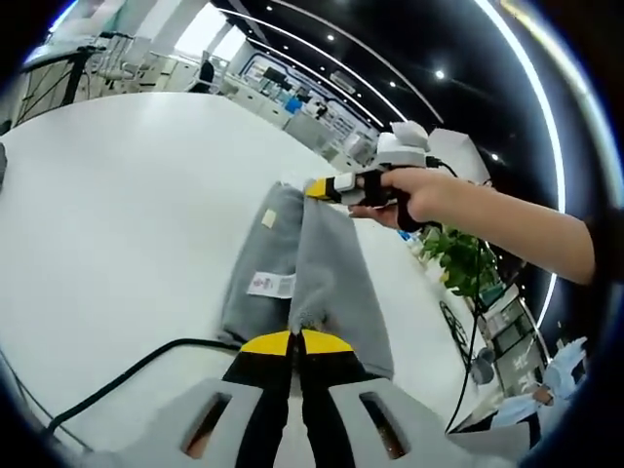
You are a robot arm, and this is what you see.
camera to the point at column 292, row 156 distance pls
68.2 cm.
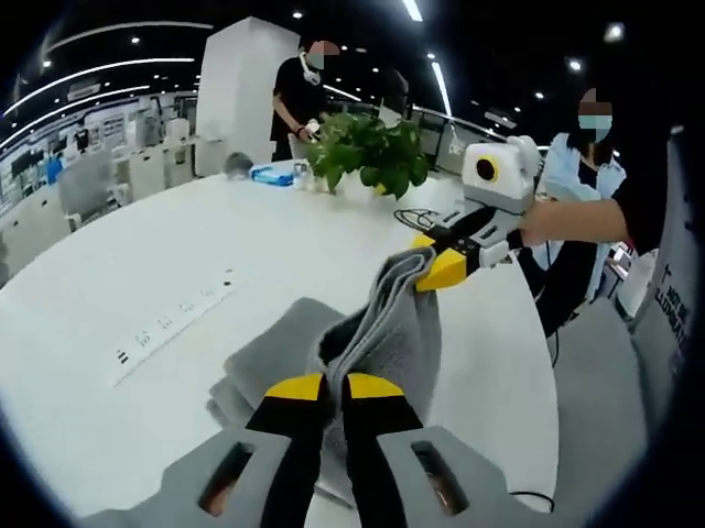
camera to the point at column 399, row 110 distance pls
167.7 cm.
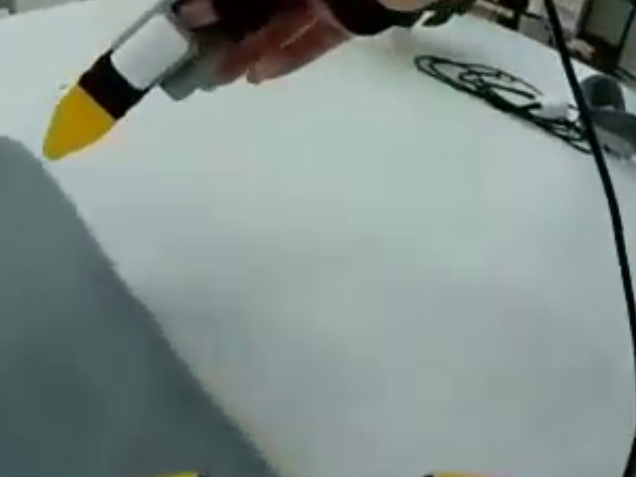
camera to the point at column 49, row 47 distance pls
55.0 cm.
